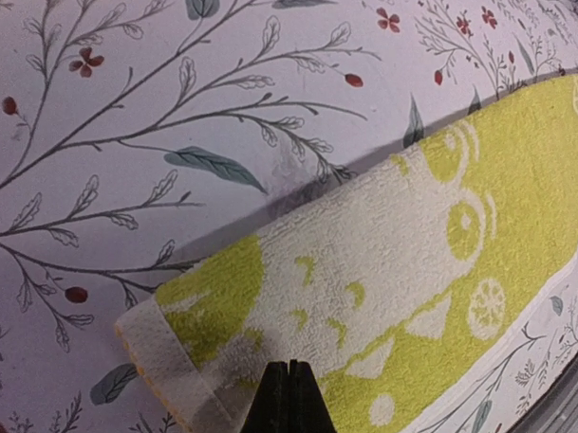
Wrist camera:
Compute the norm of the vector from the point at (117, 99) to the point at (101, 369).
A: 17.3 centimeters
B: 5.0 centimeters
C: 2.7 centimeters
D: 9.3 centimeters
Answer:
D
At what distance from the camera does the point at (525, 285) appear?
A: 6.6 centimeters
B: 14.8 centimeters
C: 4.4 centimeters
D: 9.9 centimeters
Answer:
B
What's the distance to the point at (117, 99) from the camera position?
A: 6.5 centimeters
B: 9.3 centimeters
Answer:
B
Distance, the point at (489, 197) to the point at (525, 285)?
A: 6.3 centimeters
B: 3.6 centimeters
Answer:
A
